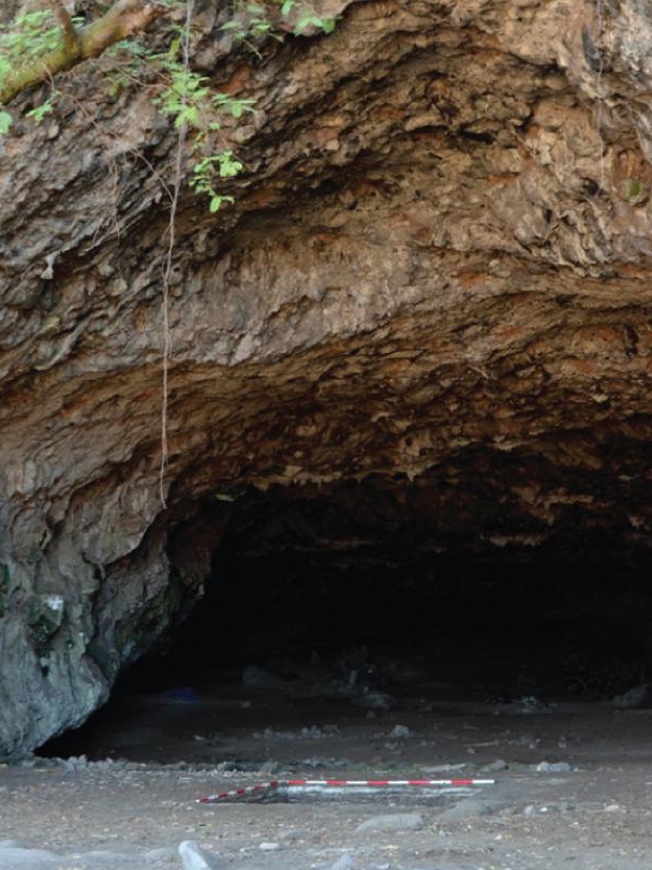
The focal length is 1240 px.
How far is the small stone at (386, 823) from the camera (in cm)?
586.3
